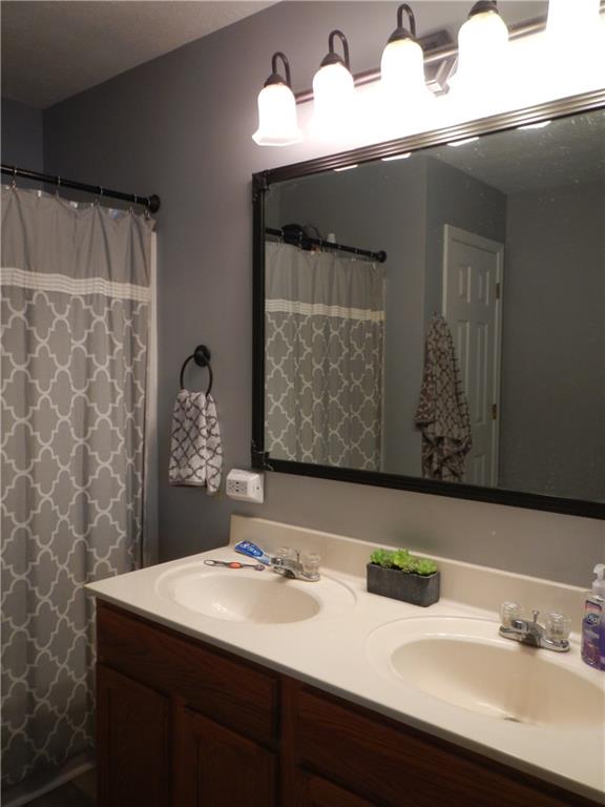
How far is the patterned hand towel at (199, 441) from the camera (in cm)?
222.9
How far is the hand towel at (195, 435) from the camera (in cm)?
222.9
